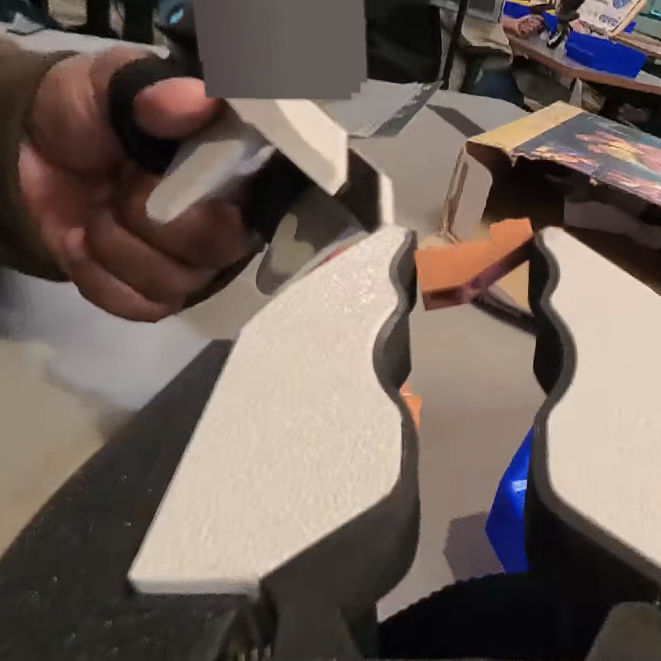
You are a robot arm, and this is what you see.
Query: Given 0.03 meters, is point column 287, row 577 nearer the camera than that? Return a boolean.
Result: false
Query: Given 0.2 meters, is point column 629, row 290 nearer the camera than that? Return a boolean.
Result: true
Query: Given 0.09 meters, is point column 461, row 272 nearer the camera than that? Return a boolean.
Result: false
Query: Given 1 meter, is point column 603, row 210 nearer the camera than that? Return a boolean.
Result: true
